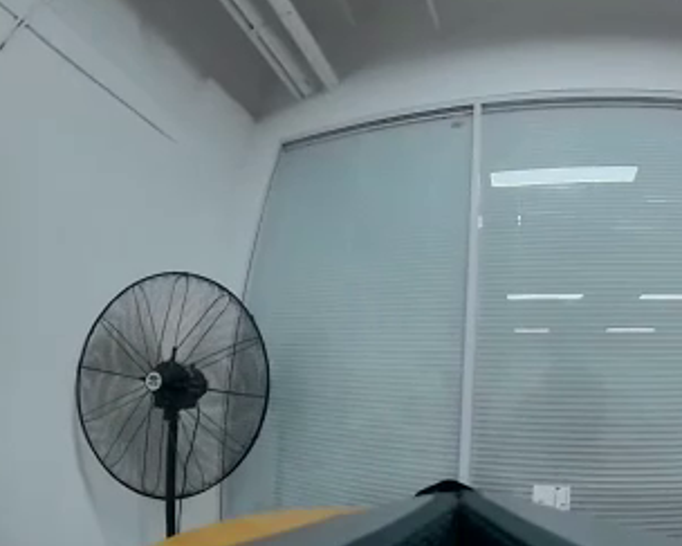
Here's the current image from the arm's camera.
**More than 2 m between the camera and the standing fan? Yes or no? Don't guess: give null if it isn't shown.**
no

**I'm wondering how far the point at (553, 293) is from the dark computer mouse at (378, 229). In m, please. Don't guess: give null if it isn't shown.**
null

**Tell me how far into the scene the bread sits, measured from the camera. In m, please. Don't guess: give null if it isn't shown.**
null

